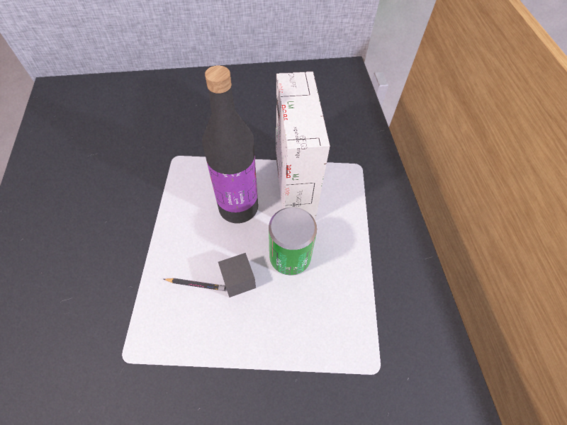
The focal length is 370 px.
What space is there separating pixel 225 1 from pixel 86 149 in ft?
1.423

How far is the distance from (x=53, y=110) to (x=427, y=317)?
0.880m

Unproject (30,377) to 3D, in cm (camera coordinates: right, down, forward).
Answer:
(-37.2, 24.3, 53.8)

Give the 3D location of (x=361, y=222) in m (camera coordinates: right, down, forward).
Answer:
(0.146, 0.019, 0.686)

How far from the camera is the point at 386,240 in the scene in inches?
26.32

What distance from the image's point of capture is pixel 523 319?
68.2 cm

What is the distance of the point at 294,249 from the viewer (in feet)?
1.765

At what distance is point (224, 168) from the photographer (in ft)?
1.769

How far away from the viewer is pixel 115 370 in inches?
21.46

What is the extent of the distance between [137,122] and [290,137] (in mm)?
456

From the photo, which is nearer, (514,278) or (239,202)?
(239,202)

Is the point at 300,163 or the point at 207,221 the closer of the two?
the point at 300,163

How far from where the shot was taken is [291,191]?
593mm

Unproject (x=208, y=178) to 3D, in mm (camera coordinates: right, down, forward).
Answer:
(-151, -69, 733)

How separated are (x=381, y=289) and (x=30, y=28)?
35.17 inches

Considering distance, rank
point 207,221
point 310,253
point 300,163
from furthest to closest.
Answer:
1. point 207,221
2. point 310,253
3. point 300,163

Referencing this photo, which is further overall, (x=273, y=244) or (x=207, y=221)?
(x=207, y=221)

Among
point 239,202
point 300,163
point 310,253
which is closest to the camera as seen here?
point 300,163

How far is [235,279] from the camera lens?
1.882 ft

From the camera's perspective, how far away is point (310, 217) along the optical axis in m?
0.562

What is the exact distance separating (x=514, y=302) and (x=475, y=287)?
0.125m

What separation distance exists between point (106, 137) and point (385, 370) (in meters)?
0.706

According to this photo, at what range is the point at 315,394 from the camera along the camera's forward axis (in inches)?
21.02
